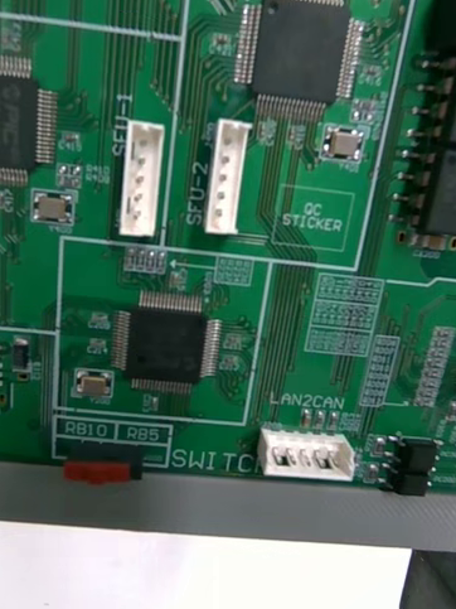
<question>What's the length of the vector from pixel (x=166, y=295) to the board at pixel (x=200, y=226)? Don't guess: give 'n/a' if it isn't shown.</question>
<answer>About 0.4in.</answer>
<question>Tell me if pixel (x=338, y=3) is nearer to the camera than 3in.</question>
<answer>Yes.</answer>
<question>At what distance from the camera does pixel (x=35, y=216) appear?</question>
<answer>About 2.3in.</answer>
